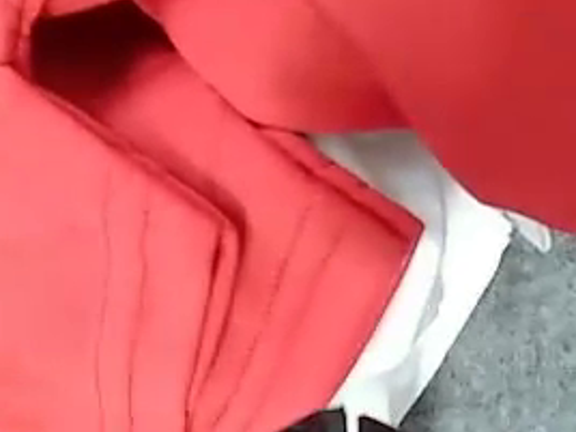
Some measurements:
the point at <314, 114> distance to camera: 14.2 cm
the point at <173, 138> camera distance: 14.5 cm
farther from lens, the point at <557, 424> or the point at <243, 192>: the point at <557, 424>
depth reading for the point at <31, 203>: 15.0 cm
